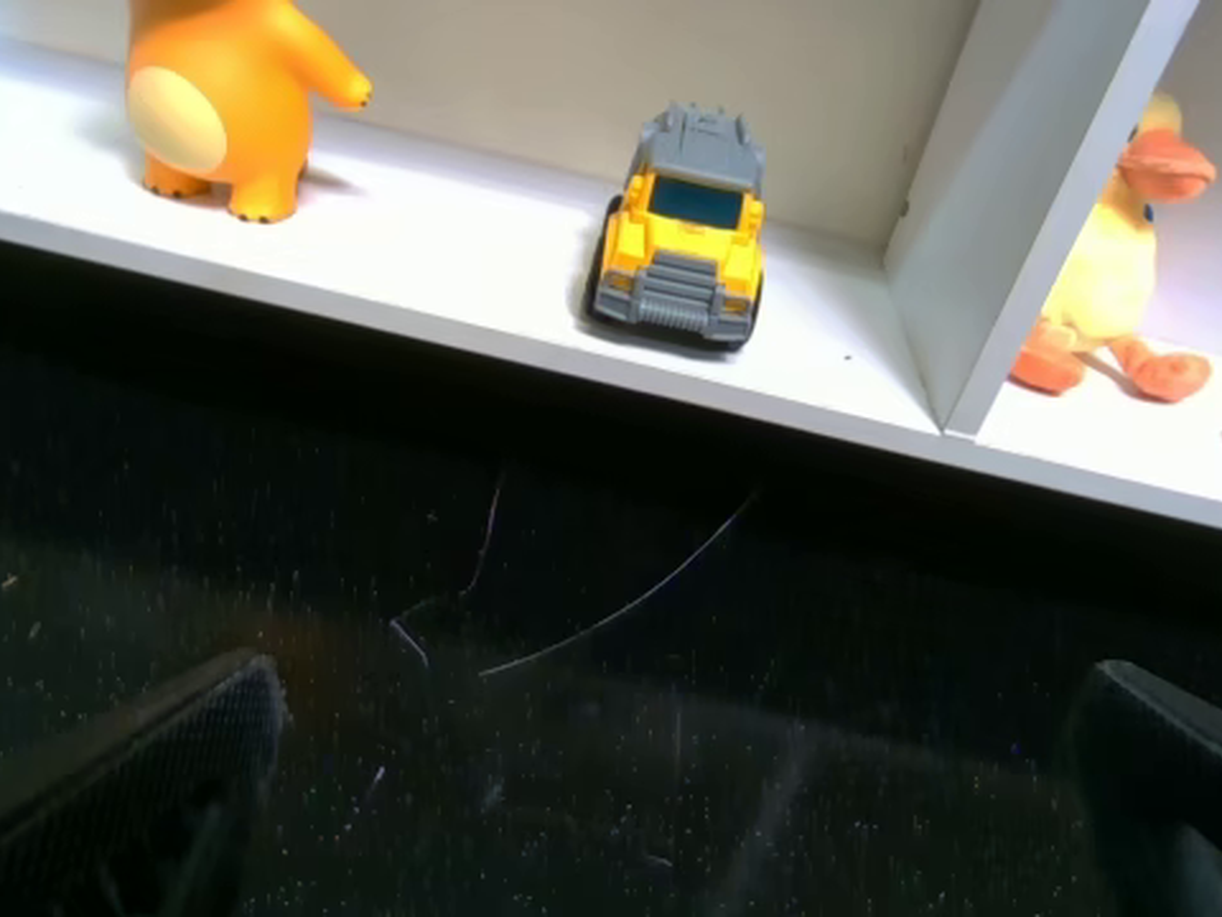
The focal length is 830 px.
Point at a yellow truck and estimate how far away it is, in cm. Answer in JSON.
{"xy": [675, 281], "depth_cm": 28.5}
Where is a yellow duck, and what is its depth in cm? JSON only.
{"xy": [1098, 296], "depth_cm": 34.5}
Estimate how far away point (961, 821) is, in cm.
27.3
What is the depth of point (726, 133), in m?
0.306
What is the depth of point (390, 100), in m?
0.449
